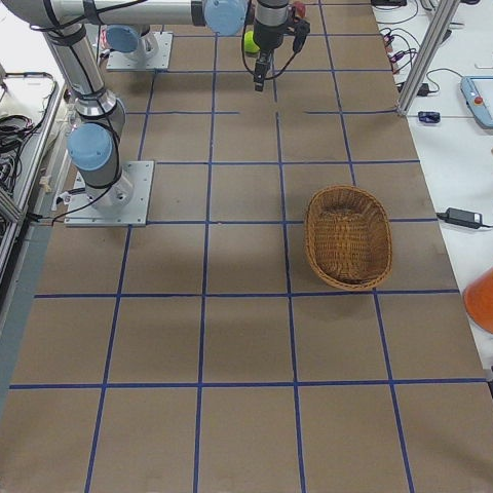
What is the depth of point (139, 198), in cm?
121.6
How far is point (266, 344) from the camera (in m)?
0.995
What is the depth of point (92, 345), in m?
0.998
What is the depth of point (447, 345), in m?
0.989
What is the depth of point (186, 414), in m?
0.912
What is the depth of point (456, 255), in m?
1.211
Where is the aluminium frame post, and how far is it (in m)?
(440, 25), 1.108 m
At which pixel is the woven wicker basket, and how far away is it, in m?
(354, 220), 1.162 m
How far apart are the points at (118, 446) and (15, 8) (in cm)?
93.3
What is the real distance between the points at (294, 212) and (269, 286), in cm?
26.6
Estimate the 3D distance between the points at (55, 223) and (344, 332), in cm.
92.3
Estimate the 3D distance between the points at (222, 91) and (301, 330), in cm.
96.8
